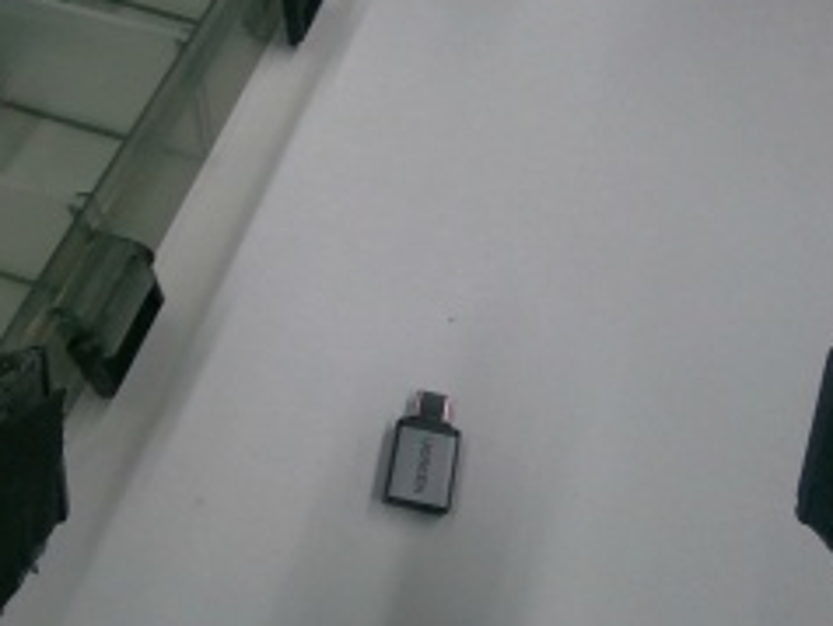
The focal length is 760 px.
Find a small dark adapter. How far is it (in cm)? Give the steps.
Location: (428, 438)
Endpoints: (415, 510), (435, 392)
Size in the image = √((435 - 415)² + (510 - 392)²) = 120 px
Actual size ≈ 2.8 cm
Distance = focal length × actual size / size in the image = 760 × 2.8 / 120 = 17.7 cm
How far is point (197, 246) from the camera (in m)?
0.19
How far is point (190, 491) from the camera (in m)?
0.17
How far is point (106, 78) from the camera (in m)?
0.19
